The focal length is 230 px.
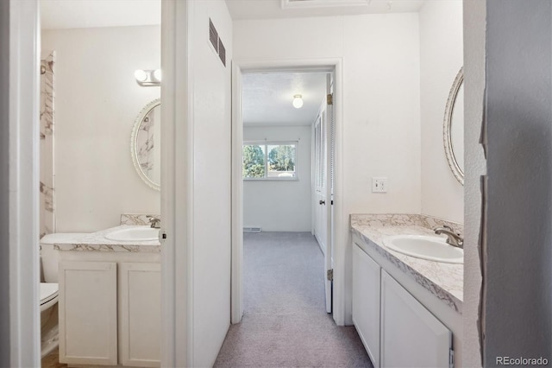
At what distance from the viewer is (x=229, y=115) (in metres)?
1.81

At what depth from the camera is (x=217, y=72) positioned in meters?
1.49

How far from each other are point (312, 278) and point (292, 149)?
10.4 ft

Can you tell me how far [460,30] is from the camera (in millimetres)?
1356

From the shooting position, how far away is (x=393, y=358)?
1092 millimetres

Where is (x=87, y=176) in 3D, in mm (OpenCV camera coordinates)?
(-1505, -59, 1841)

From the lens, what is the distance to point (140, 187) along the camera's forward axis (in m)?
1.86

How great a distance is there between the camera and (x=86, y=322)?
1.34 meters

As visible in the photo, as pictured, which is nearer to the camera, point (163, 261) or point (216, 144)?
point (163, 261)

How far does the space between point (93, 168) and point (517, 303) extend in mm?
2358

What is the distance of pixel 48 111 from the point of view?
1811 mm

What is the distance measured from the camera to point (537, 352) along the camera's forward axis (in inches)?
9.3

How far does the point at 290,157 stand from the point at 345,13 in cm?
352

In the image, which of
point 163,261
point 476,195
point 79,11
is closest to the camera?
point 476,195

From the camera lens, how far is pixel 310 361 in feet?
4.77

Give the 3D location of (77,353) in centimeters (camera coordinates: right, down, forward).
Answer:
(-116, 99, 134)

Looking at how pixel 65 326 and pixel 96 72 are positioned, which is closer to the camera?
pixel 65 326

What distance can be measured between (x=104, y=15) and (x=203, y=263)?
1.97 m

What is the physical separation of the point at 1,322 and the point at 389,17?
2495 millimetres

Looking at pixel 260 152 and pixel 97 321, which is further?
pixel 260 152

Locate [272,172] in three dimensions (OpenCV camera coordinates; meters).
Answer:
(-0.09, -0.27, 5.27)

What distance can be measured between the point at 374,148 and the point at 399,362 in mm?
1364

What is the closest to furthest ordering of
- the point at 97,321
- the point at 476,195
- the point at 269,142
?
the point at 476,195, the point at 97,321, the point at 269,142
